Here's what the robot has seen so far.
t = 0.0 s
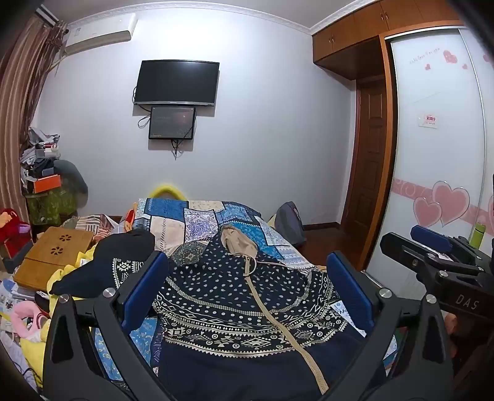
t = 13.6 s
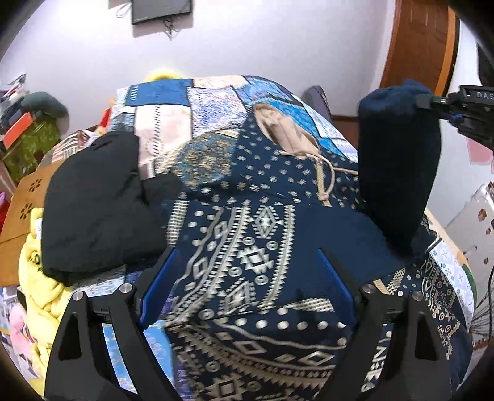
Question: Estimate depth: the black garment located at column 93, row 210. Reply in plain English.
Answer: 20 centimetres or so.

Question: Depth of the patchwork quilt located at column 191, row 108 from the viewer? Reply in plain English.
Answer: It's 50 centimetres away.

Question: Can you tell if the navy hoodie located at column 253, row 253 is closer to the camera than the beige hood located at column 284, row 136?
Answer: yes

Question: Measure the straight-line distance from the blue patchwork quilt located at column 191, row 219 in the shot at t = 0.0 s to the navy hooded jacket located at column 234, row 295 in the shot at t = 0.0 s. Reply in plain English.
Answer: I'd say 56 centimetres.

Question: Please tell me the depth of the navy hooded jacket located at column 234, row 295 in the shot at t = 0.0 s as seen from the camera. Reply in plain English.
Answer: It's roughly 44 centimetres from the lens.

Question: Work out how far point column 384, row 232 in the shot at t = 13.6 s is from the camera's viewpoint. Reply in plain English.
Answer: 24 centimetres from the camera.

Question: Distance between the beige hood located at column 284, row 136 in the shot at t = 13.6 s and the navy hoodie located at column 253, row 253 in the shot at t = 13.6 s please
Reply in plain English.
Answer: Roughly 22 centimetres in a straight line.

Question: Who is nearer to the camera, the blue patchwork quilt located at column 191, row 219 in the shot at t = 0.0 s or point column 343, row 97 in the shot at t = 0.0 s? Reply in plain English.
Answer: Looks like the blue patchwork quilt located at column 191, row 219 in the shot at t = 0.0 s.

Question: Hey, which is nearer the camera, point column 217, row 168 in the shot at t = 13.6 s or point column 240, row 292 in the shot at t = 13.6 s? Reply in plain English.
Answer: It looks like point column 240, row 292 in the shot at t = 13.6 s is nearer.

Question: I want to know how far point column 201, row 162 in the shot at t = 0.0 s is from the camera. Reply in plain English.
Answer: Estimated at 162 centimetres.

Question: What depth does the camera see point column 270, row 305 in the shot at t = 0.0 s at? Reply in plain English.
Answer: 41 centimetres or so.

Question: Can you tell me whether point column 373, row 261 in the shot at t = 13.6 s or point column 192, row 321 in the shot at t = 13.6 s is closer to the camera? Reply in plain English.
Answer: Pretty sure it's point column 192, row 321 in the shot at t = 13.6 s.

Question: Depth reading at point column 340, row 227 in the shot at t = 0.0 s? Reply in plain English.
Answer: Roughly 228 centimetres.

